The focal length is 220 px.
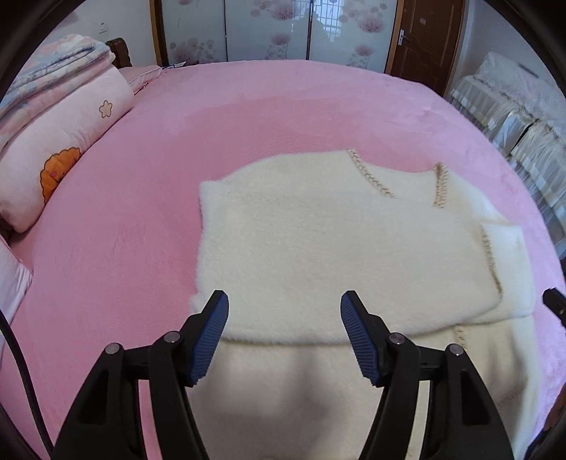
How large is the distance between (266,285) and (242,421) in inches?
5.24

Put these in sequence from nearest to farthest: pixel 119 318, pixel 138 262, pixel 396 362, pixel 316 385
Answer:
pixel 396 362 < pixel 316 385 < pixel 119 318 < pixel 138 262

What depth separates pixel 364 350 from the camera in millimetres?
77

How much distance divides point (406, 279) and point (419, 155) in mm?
342

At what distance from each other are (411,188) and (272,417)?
0.362m

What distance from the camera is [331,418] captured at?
14.2 centimetres

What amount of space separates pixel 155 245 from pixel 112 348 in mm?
213

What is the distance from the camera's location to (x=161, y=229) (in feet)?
0.863

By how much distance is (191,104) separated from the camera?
530 mm

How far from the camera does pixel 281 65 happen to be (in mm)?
827

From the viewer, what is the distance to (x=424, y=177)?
1.044 ft

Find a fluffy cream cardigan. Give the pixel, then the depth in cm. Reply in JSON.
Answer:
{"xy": [318, 248], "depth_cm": 22.4}

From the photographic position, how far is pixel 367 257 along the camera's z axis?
216 millimetres

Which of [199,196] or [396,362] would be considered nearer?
[396,362]

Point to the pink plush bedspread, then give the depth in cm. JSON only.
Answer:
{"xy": [124, 230], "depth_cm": 26.1}

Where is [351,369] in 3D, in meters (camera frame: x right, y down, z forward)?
(0.064, 0.117, 0.167)

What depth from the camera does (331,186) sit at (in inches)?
11.22

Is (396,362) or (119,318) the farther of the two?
(119,318)

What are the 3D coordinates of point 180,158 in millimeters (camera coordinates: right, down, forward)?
(-187, -152, 357)
